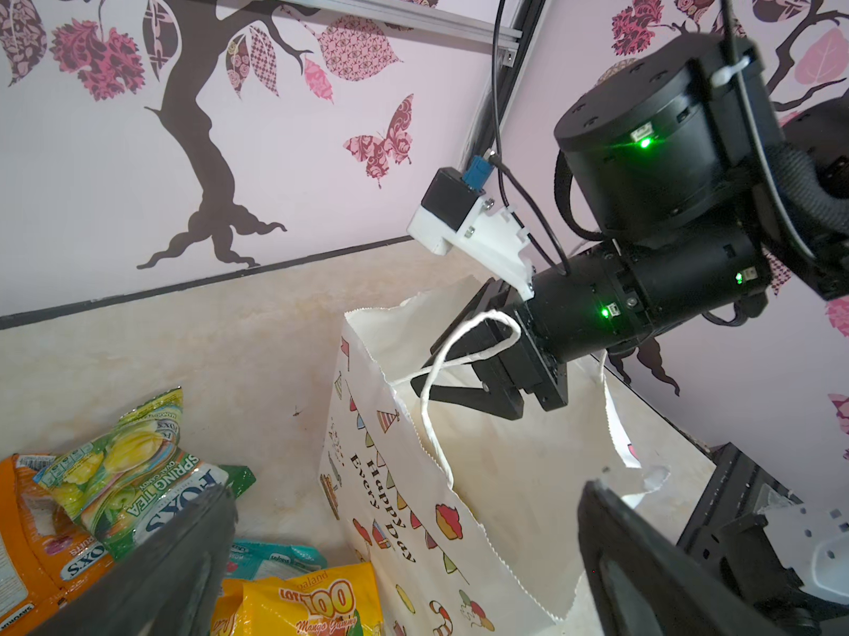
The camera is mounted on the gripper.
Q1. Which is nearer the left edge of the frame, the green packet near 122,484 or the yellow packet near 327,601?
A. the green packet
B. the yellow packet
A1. A

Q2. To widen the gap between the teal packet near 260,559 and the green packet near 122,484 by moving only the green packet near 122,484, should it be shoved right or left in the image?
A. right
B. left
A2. B

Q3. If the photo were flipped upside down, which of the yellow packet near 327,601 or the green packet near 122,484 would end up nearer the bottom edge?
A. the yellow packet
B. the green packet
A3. B

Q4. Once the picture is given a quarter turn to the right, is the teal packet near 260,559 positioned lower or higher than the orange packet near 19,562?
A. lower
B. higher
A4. A

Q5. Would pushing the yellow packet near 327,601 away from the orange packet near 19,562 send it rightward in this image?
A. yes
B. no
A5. A

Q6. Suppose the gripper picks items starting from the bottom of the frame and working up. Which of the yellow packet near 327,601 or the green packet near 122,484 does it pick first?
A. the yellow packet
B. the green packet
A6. A

